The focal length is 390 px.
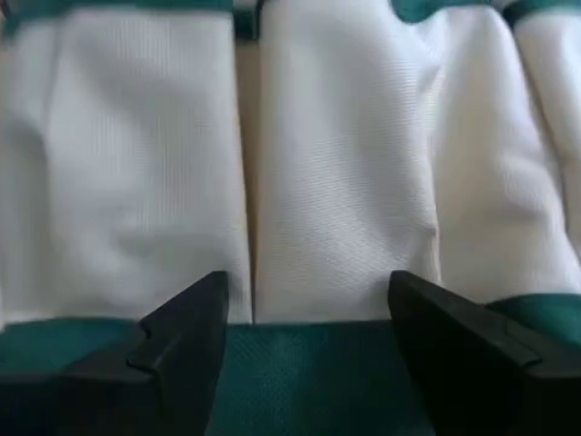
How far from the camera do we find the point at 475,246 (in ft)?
0.35

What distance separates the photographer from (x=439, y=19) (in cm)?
11.9

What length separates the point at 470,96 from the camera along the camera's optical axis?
116mm

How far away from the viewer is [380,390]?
0.10m

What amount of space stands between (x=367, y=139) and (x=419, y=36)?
0.120ft

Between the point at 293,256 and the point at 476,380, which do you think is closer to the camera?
the point at 476,380

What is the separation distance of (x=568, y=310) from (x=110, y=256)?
0.12m

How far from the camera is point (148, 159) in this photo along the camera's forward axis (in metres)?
0.11

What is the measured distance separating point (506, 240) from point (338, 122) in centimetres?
5.4

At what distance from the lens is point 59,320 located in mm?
111

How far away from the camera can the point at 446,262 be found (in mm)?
110

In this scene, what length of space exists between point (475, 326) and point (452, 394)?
0.050ft

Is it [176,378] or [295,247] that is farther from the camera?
[295,247]

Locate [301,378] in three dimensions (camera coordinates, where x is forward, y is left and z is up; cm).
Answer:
(10.6, -0.3, -4.3)

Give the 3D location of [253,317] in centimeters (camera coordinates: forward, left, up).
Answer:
(11.0, 1.1, -2.8)

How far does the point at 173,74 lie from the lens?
10.8 centimetres

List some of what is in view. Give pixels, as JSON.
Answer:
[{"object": "green trim band", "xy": [308, 386]}]
